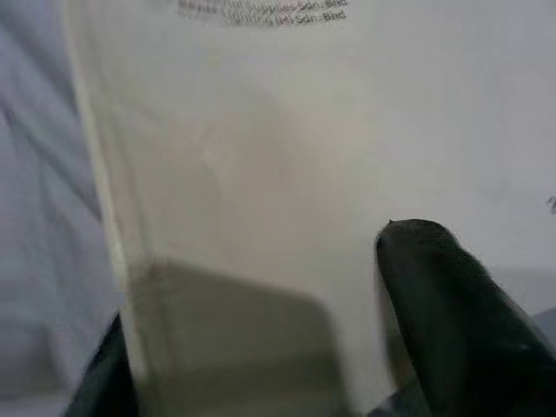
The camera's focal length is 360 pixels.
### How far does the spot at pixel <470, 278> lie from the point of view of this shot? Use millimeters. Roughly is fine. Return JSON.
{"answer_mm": 65}

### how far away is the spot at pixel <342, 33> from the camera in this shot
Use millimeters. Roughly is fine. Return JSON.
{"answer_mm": 115}

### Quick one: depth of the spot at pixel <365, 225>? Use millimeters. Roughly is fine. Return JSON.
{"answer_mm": 103}

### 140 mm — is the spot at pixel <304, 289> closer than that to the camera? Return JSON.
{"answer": true}

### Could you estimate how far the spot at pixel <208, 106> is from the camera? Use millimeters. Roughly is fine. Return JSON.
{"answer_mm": 101}

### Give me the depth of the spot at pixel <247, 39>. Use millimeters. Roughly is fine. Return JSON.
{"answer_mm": 109}

